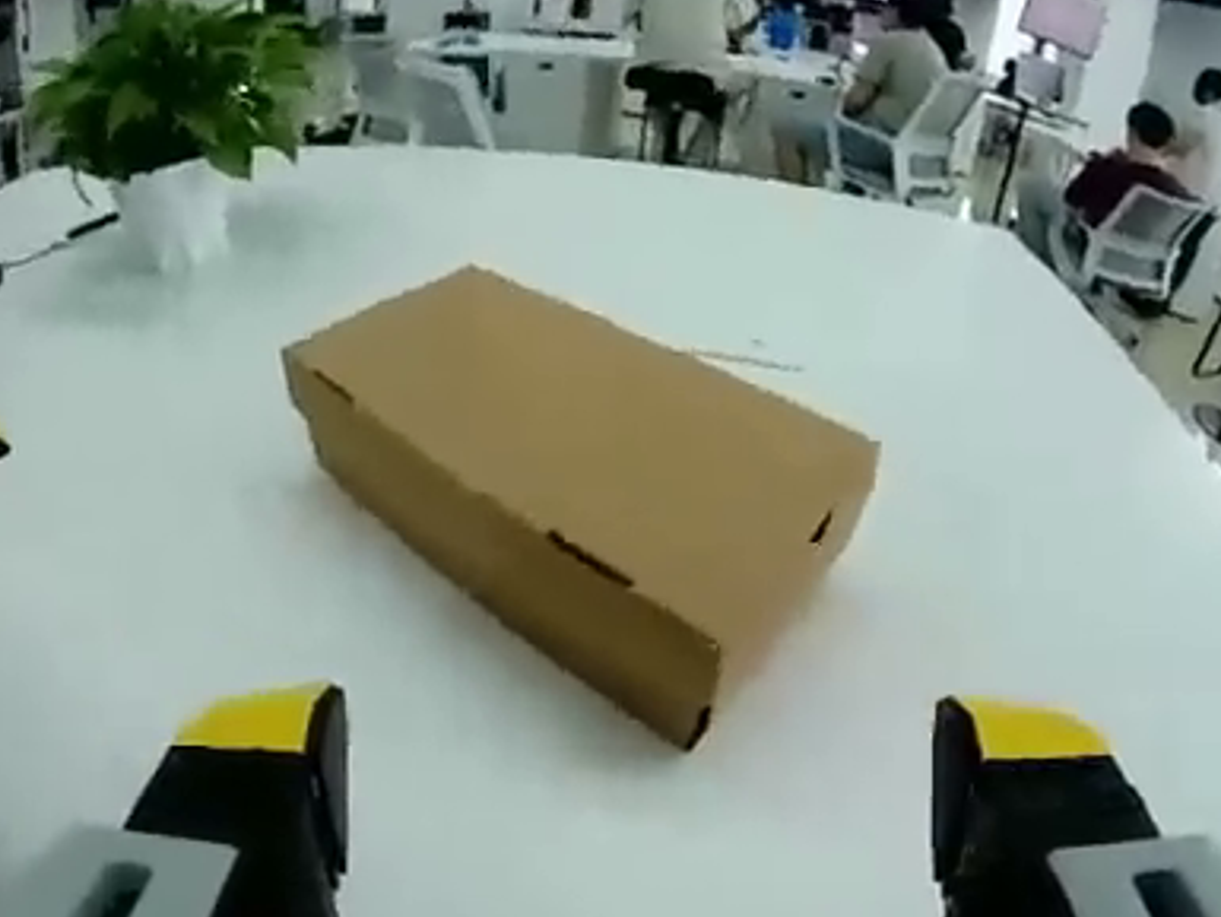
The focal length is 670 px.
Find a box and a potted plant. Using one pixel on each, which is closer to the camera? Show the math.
Box: pixel (639, 509), depth: about 26.7 cm
Potted plant: pixel (166, 106), depth: about 52.8 cm
Depths: 26.7 < 52.8
Closer: box
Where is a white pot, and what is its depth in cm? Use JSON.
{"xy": [172, 207], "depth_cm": 61.4}
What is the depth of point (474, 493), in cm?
27.4
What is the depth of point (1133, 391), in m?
0.57
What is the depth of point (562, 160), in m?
1.06
